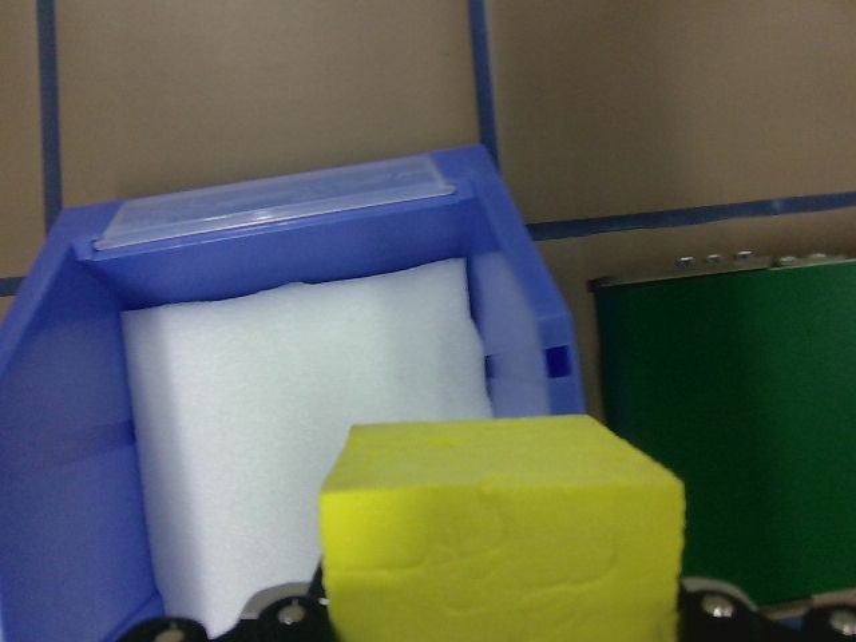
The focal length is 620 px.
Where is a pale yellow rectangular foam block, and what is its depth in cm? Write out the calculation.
Location: (500, 528)
Endpoints: (321, 528), (682, 528)
Size in pixels = 682 − 321 = 361 px
Actual size ≈ 6.3 cm
Distance = focal length × actual size / size in pixels = 620 × 6.3 / 361 = 10.8 cm
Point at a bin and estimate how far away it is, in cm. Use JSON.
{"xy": [75, 565], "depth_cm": 23.5}
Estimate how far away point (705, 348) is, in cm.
28.0
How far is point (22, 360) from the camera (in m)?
0.221
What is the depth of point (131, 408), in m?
0.295
